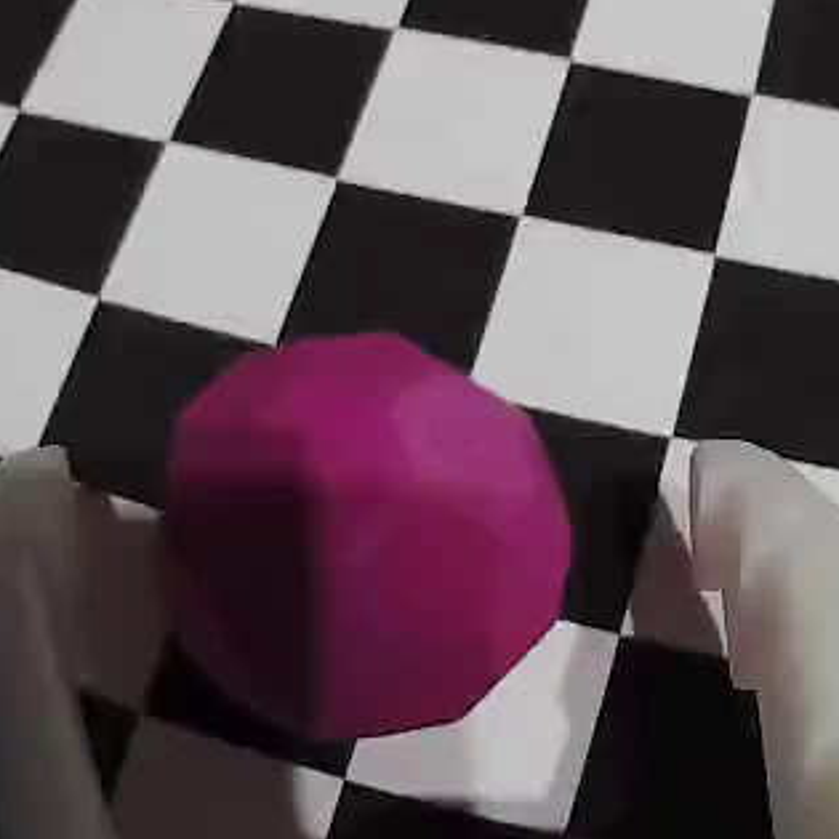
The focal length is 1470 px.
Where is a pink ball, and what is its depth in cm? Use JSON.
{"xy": [366, 526], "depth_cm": 10.2}
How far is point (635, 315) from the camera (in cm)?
14.3
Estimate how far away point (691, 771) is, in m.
0.121
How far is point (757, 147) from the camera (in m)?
0.152
